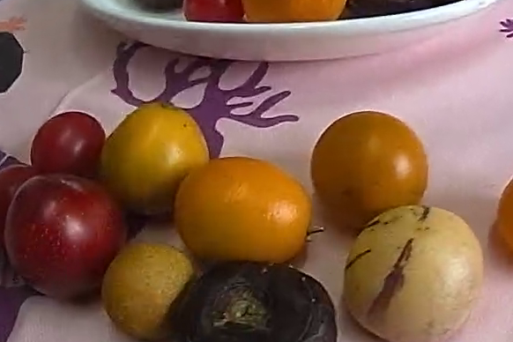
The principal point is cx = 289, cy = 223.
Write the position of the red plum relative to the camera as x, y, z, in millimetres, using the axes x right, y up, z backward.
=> -67, 0, -149
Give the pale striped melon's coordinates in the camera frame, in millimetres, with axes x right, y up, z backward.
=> 30, -10, -135
